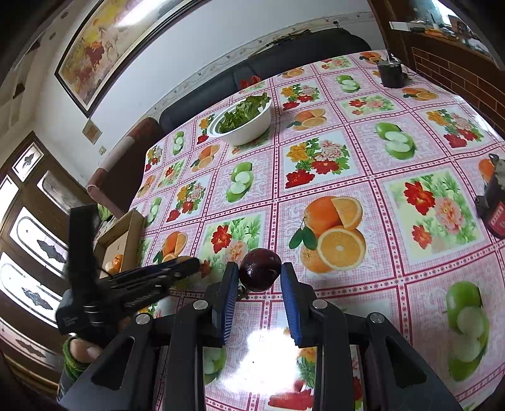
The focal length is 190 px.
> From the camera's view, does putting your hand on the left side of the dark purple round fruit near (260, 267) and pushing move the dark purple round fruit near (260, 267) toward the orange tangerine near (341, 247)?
yes
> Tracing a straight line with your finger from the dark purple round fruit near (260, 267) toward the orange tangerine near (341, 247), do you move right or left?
right
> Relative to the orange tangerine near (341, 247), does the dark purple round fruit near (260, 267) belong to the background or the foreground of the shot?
the foreground
